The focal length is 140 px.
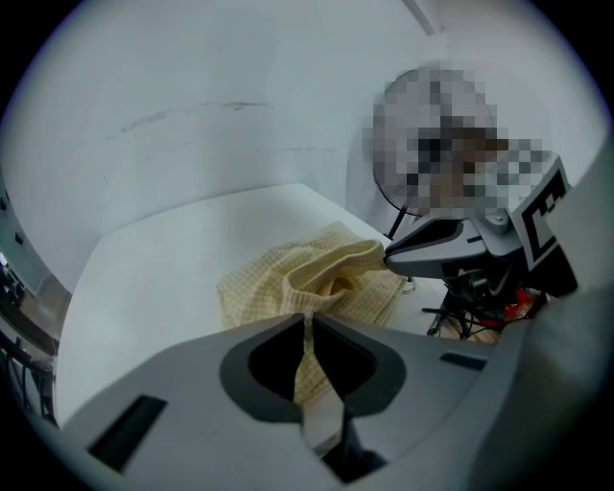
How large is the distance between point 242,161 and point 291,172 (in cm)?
19.6

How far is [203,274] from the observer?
21.2 cm

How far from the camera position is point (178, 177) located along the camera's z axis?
33.1cm

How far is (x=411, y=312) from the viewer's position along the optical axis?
7.41 inches

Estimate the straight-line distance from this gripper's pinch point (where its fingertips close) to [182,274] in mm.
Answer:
245

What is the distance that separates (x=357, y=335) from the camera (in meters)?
0.068

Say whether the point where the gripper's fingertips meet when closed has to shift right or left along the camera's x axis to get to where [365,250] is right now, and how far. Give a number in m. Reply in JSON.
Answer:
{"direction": "right", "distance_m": 0.056}

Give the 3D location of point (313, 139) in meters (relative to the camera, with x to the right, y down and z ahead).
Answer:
(0.022, -0.429, 0.506)

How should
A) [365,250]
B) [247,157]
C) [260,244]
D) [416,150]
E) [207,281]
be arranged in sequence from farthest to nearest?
[416,150], [247,157], [260,244], [207,281], [365,250]

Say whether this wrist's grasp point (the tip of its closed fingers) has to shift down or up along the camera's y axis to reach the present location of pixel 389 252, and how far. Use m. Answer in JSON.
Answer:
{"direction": "up", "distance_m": 0.045}

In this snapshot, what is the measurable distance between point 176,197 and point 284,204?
0.357 metres

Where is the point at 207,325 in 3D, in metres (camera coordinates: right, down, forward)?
(-0.132, 0.106, 0.155)

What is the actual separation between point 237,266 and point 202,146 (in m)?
0.395

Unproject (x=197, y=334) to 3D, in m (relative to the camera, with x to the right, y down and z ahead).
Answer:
(-0.143, 0.115, 0.143)

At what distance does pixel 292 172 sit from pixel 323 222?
322mm

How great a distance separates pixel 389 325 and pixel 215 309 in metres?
0.247

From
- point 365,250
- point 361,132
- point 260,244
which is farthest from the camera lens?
point 361,132

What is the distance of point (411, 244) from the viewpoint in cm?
14.1

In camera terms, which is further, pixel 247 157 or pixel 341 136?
pixel 341 136

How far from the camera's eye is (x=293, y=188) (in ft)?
1.733

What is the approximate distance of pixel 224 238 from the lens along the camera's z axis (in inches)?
11.22

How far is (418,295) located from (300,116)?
0.641 m

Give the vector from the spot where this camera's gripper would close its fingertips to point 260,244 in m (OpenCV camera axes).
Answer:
(-0.102, -0.057, 0.170)

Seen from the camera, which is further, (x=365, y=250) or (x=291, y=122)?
(x=291, y=122)

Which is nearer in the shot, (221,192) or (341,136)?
(221,192)

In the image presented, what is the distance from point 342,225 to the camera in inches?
13.72

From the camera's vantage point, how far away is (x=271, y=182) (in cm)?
52.2
